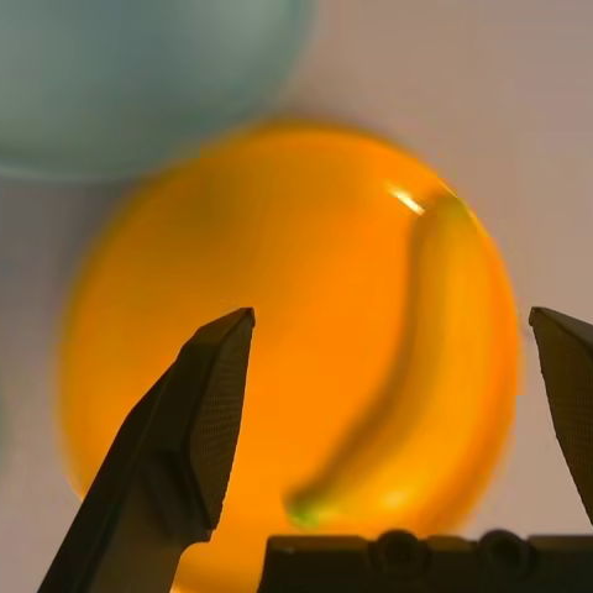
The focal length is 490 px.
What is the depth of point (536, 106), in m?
0.269
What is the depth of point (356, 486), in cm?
22.6
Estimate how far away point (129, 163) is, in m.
0.175
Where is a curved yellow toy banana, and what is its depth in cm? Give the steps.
Position in the image: (381, 463)
Edge pixels: (364, 515), (486, 245)
Size in the image = √((486 − 364)² + (515 − 245)²) = 296 px
Real size ≈ 14.4 cm
Depth = focal length × real size ÷ size in the image = 490 × 14.4 ÷ 296 = 23.8 cm
